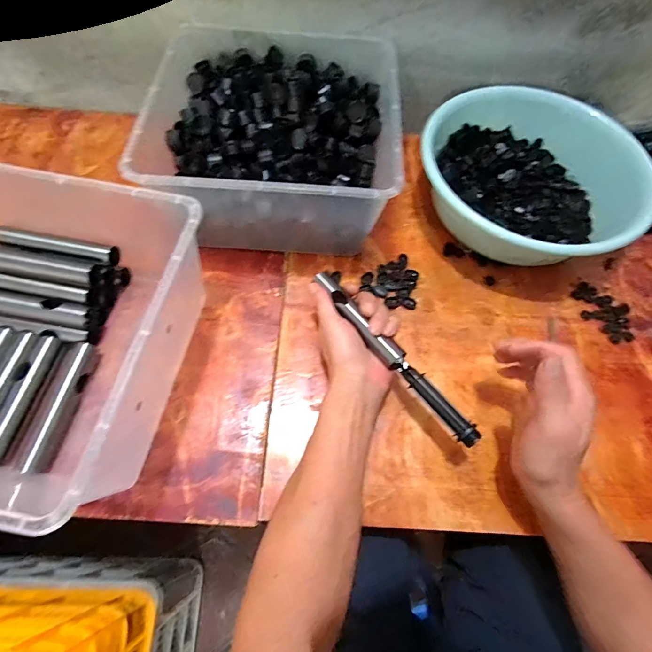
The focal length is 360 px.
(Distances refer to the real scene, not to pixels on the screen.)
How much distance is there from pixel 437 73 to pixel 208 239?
421 mm

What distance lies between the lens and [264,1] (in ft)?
1.544

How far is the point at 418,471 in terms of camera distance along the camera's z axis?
15.50 inches

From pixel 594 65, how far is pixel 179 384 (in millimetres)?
721

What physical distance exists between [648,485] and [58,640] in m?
0.690

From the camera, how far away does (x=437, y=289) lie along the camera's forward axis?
0.494 meters

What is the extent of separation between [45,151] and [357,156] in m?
0.501

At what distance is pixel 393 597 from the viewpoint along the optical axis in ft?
1.441

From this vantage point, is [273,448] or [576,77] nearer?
[273,448]

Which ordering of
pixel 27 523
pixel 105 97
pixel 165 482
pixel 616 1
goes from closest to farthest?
pixel 27 523, pixel 165 482, pixel 616 1, pixel 105 97

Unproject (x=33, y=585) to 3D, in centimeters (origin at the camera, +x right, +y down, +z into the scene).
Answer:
(-52.2, 46.2, 64.1)

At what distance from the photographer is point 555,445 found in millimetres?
286

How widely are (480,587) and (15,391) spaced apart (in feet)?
1.906

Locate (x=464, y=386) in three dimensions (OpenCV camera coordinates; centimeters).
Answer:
(16.8, 7.4, 43.6)

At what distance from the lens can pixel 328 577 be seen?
1.000 feet

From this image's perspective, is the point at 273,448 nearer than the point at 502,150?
Yes

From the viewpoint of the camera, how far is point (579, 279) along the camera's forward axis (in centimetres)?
50.8

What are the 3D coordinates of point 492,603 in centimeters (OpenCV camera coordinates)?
(19.8, 33.0, 42.7)

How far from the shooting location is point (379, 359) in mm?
389

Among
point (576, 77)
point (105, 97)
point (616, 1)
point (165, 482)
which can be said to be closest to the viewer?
point (165, 482)

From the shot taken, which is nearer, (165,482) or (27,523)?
(27,523)

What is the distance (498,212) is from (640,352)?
0.261 meters

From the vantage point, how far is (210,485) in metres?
0.379
